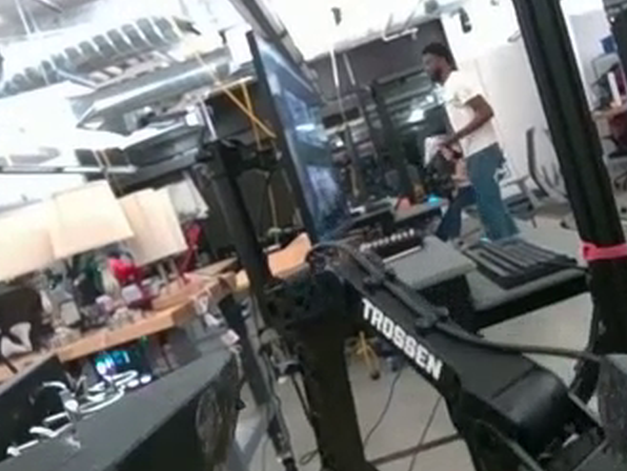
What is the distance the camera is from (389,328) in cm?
49.1

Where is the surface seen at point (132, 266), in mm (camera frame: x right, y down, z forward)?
(-641, 113, 2282)

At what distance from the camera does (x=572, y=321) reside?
123.81 inches

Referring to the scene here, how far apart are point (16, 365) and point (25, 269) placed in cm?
38.5

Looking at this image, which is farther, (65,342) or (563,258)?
(65,342)

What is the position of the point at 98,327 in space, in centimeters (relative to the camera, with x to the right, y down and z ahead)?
(-73.4, 31.8, 218.7)

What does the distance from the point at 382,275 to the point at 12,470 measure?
1.576 ft

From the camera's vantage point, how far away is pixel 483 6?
509.4 cm

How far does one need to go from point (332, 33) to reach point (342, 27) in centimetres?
13.1

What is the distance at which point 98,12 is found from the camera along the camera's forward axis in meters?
4.61

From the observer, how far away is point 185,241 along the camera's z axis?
231.0 cm

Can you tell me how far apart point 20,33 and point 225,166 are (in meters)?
4.16

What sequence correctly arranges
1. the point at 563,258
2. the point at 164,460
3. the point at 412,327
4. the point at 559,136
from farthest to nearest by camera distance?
the point at 563,258 > the point at 559,136 > the point at 412,327 > the point at 164,460

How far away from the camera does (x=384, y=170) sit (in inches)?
198.81

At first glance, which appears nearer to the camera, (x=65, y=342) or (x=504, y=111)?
(x=65, y=342)

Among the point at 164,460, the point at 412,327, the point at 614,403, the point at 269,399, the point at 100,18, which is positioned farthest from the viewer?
the point at 100,18

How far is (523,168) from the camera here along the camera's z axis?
16.982 feet

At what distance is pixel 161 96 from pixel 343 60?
1538 millimetres

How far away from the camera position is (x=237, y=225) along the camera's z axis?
1.27 m

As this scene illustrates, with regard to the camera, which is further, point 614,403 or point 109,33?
point 109,33

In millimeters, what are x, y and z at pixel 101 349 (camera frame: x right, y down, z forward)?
(-690, 379, 2086)

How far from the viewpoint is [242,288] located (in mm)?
2752

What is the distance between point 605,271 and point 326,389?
0.31 metres
